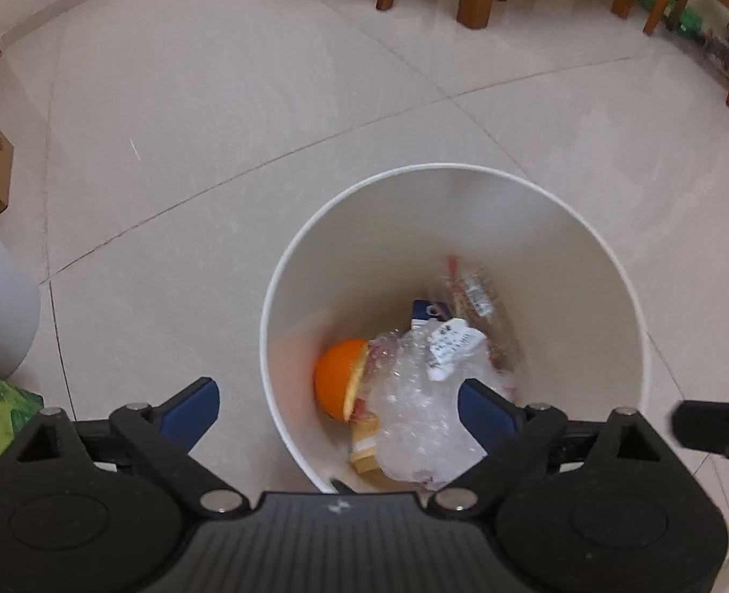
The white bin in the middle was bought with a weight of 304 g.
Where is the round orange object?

The round orange object is inside the white bin, next to the clear crinkled plastic.

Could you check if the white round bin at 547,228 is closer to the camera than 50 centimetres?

yes

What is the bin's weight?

304 g

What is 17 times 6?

17 times 6 is 102.

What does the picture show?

A gripper is held over a round white bin on a tiled floor, with an orange object, clear plastic and other small items inside.

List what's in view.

White bin, round orange object, clear plastic, packets, gripper, tiled floor, wooden furniture legs.

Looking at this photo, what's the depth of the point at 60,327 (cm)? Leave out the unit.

47.5

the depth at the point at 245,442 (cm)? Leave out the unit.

43.4

